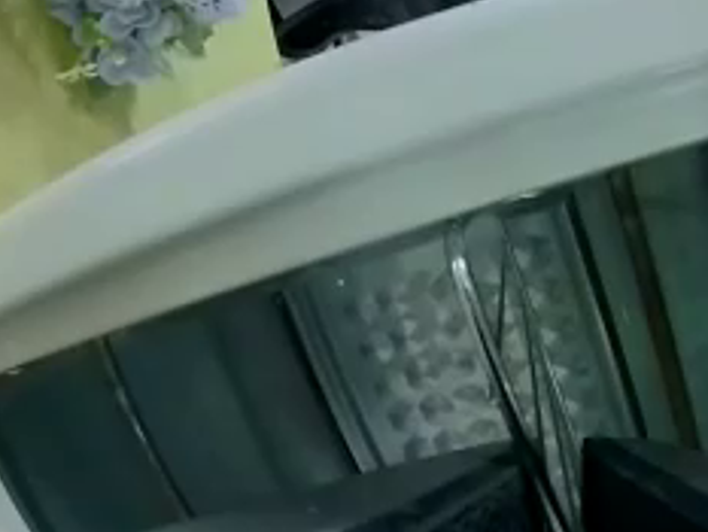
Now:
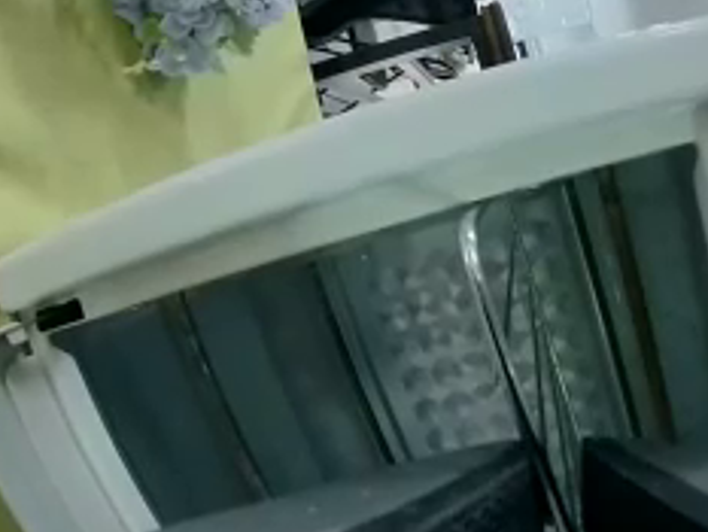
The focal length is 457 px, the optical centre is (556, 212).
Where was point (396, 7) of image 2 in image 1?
[382, 18]
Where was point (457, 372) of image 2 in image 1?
[448, 407]
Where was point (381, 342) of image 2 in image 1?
[362, 376]
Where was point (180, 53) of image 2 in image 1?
[121, 56]
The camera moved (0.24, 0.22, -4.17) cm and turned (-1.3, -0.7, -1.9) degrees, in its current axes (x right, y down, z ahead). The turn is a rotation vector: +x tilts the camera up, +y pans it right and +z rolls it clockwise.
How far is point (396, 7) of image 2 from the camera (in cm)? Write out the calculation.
Match in image 1: (382, 18)
Lens distortion: too large to triangulate
Depth by eye: about 136.1 cm
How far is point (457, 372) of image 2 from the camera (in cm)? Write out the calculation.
Match in image 1: (448, 407)
Lens distortion: too large to triangulate
Depth by eye: about 37.6 cm
